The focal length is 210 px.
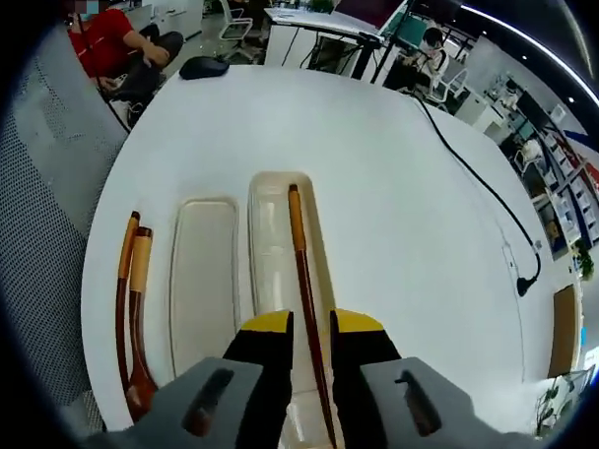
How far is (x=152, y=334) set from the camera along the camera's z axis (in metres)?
0.111

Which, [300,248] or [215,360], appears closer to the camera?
[215,360]

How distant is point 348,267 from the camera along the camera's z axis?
171 mm

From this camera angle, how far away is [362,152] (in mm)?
250

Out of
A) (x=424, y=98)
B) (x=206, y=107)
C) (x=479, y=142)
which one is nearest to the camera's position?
(x=206, y=107)

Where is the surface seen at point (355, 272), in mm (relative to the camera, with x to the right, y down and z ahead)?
(47, 41, 170)

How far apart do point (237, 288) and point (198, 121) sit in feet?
0.700

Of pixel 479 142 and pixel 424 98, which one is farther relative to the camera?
pixel 424 98

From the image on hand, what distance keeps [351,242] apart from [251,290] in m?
0.096

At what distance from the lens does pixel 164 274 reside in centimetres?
13.6

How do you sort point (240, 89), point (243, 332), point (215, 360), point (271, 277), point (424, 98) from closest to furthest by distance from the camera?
point (215, 360)
point (243, 332)
point (271, 277)
point (240, 89)
point (424, 98)

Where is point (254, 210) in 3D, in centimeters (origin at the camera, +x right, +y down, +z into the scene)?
(-3.8, -1.2, 17.6)

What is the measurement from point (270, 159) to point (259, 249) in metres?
0.103

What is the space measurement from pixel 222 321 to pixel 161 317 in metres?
0.050

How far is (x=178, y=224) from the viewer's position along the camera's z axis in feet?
0.517

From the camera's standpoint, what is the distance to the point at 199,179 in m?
0.183

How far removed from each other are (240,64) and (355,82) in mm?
2556

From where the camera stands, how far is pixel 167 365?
0.339 ft

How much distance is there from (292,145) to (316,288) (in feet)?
0.529

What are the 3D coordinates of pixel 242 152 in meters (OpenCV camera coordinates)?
(-0.061, -0.077, 0.209)

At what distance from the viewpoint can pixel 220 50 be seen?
7.036 feet

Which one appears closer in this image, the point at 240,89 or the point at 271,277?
the point at 271,277

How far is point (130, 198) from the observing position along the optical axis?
15.7 centimetres
